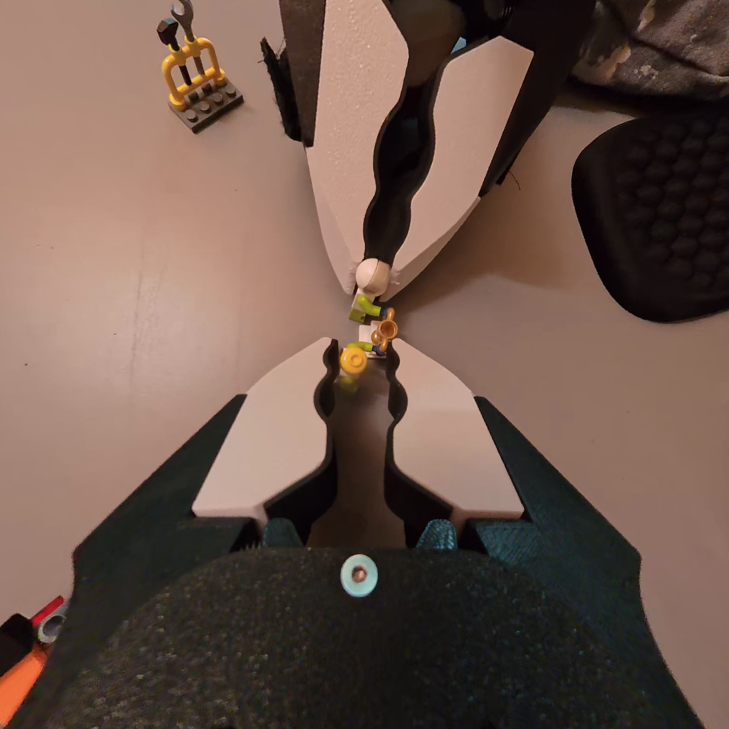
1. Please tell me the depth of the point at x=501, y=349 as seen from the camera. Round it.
roughly 17 cm
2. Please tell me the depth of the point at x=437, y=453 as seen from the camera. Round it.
roughly 8 cm
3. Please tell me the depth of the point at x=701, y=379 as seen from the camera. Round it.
roughly 19 cm
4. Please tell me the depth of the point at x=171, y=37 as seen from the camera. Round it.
roughly 12 cm
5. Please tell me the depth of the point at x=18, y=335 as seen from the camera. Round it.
roughly 13 cm
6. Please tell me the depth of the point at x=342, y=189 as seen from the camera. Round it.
roughly 11 cm
